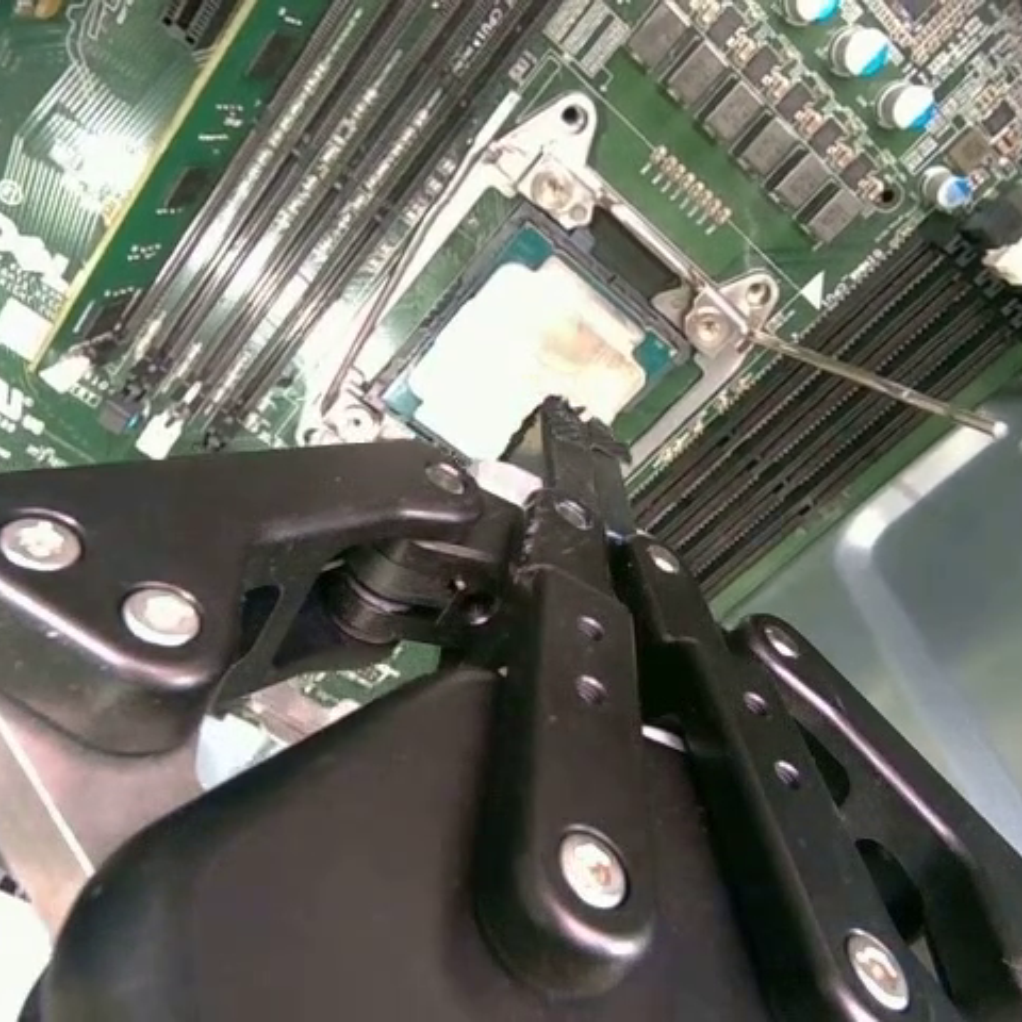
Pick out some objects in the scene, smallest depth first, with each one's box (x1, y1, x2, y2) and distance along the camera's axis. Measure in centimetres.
1. green RAM module: [49, 0, 370, 351], 14.6 cm
2. cylindrical capacitor: [830, 26, 890, 77], 15.8 cm
3. cylindrical capacitor: [877, 81, 937, 130], 16.1 cm
4. black memory slot: [160, 2, 456, 358], 16.4 cm
5. black memory slot: [209, 0, 556, 443], 16.5 cm
6. cylindrical capacitor: [922, 166, 973, 213], 16.9 cm

